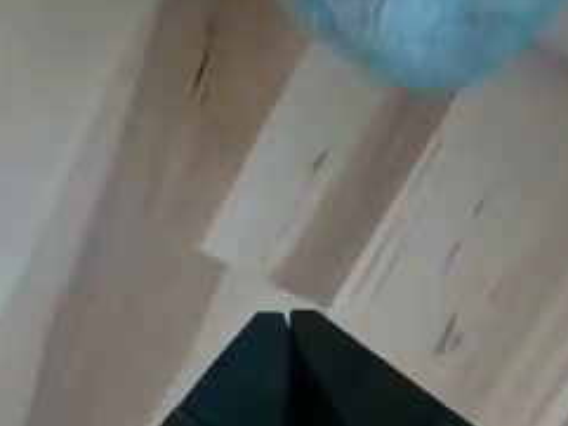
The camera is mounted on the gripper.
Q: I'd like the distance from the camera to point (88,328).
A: Its depth is about 9.2 inches.
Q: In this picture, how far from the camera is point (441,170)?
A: Roughly 8.9 inches from the viewpoint.
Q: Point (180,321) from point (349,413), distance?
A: That's roughly 6.5 inches.
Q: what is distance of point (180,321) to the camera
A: Depth: 9.2 inches.
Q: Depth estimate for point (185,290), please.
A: It's about 9.1 inches away.
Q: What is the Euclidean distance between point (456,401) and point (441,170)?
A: Roughly 3.1 inches in a straight line.
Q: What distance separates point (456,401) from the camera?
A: The camera is 9.9 inches from point (456,401).
